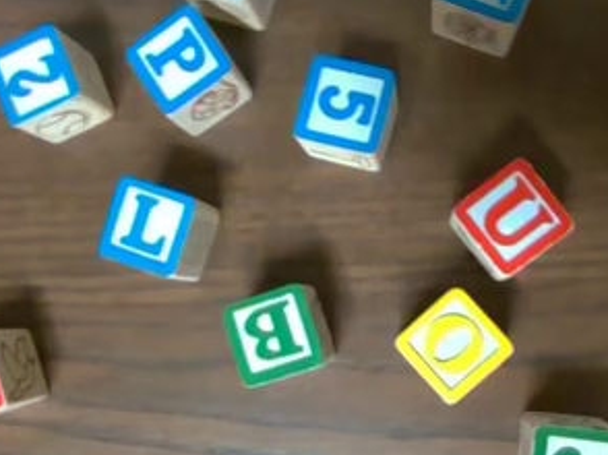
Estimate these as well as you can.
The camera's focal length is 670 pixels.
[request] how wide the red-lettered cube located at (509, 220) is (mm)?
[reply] 32 millimetres
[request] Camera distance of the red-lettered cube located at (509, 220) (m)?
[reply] 0.226 metres
